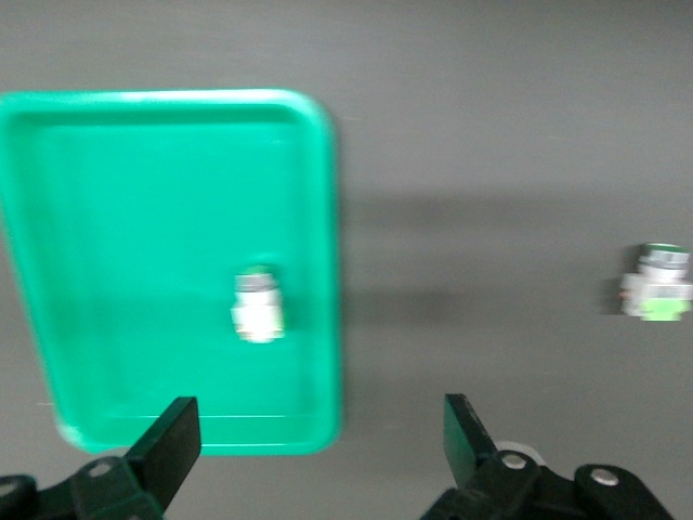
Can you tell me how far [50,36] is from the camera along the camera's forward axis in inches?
12.56

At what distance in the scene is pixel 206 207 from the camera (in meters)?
0.360

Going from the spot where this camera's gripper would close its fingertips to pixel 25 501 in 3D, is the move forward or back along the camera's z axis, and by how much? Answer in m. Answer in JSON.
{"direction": "back", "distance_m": 0.068}

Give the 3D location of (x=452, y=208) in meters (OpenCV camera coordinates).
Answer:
(0.088, -0.048, 0.360)

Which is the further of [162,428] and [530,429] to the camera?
[530,429]

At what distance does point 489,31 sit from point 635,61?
116 millimetres

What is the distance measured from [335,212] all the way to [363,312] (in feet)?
0.319

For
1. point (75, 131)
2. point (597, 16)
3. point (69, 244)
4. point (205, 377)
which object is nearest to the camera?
point (597, 16)

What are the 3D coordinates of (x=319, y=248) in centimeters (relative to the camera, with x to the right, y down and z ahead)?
(-2.4, -1.3, 34.2)

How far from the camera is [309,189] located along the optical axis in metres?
0.354

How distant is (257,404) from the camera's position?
42.3 cm

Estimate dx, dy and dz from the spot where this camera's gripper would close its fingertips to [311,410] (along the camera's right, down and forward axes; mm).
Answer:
(-29, 85, 259)

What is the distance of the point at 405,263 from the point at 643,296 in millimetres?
207

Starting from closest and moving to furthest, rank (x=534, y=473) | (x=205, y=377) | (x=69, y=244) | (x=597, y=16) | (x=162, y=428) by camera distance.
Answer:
(x=534, y=473) → (x=162, y=428) → (x=597, y=16) → (x=69, y=244) → (x=205, y=377)

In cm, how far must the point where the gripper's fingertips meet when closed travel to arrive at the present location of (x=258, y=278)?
20.6

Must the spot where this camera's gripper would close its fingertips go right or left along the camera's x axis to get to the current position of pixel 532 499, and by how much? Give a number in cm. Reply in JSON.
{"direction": "right", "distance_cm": 5.2}

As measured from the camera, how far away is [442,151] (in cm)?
34.5

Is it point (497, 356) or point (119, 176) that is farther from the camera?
point (497, 356)

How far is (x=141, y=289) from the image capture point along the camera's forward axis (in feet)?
1.260

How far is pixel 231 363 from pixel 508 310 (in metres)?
0.269

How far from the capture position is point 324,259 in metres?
0.343

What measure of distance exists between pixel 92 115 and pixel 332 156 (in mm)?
191

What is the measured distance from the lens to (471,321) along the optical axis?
1.291ft

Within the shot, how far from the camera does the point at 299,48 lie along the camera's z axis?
0.321 metres

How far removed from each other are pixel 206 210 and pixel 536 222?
0.940 ft

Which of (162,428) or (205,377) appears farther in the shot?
(205,377)

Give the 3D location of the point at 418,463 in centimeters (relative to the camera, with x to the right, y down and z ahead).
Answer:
(7.4, 21.2, 44.7)
